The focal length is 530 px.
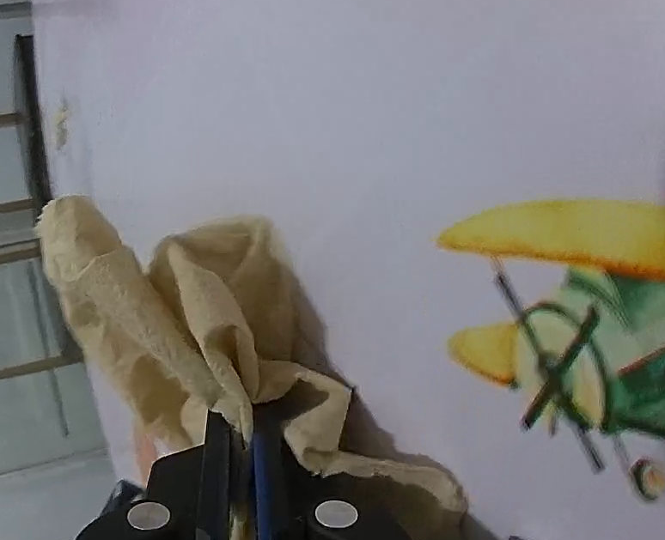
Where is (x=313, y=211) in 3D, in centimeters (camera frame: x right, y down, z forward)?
(-0.4, -1.1, 10.4)

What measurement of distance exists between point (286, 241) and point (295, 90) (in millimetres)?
33

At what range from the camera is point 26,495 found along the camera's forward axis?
58.30 inches

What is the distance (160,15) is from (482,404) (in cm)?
15.2

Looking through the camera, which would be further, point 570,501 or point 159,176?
point 159,176

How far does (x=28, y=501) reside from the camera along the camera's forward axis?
1.479 meters

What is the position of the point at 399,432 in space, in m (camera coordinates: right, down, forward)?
(0.013, 0.029, 0.093)

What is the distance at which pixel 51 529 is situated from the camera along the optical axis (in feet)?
4.908

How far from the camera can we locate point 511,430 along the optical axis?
0.235 feet

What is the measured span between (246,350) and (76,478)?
1.869 meters

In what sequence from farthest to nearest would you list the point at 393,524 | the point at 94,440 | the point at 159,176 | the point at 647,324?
1. the point at 94,440
2. the point at 159,176
3. the point at 393,524
4. the point at 647,324

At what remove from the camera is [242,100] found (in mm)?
119

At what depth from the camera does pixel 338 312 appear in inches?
4.04

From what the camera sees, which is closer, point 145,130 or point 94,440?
point 145,130

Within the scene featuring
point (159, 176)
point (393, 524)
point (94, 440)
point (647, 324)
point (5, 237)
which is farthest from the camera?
point (94, 440)

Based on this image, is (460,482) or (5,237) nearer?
(460,482)

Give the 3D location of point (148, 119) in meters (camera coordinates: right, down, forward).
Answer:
(-0.066, -0.055, 0.178)

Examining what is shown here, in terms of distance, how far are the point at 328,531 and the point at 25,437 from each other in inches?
75.74

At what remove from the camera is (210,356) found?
10.4cm

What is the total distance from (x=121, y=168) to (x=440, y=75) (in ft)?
0.597

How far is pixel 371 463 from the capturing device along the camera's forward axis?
0.094 m

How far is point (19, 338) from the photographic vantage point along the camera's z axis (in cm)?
163.4

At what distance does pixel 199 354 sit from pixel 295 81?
0.062 m
